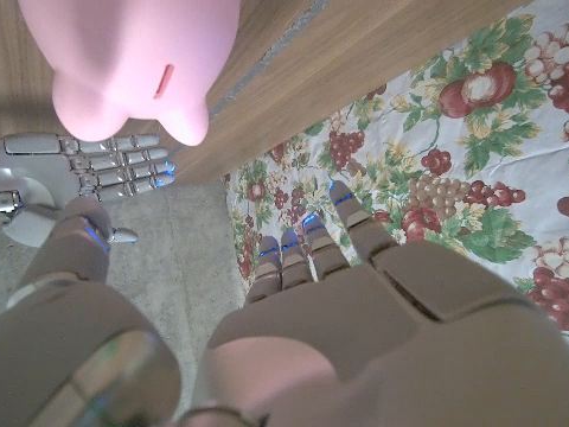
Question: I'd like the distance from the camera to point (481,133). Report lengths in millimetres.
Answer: 401

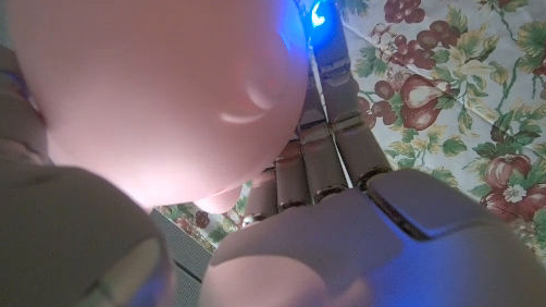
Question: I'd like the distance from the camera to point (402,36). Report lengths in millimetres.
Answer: 390

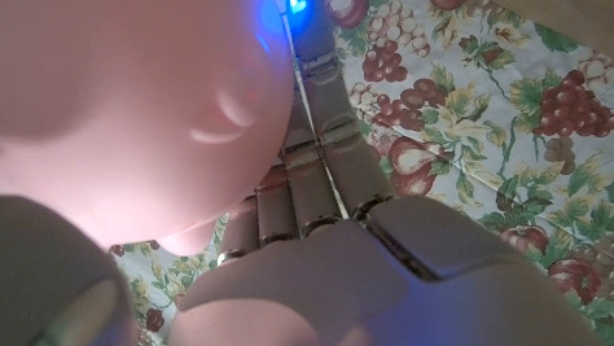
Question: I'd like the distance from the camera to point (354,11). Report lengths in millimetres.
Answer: 428

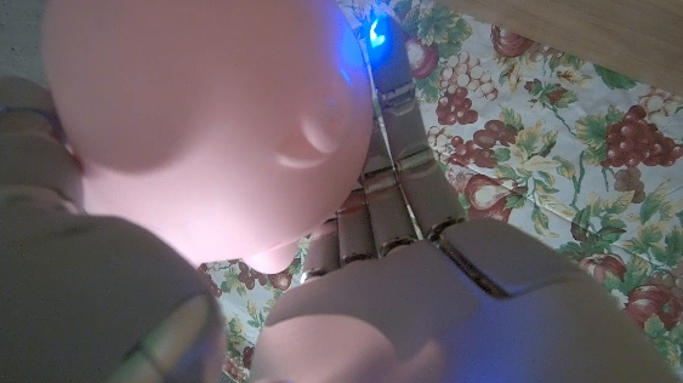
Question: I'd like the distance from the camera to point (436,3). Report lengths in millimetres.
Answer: 421

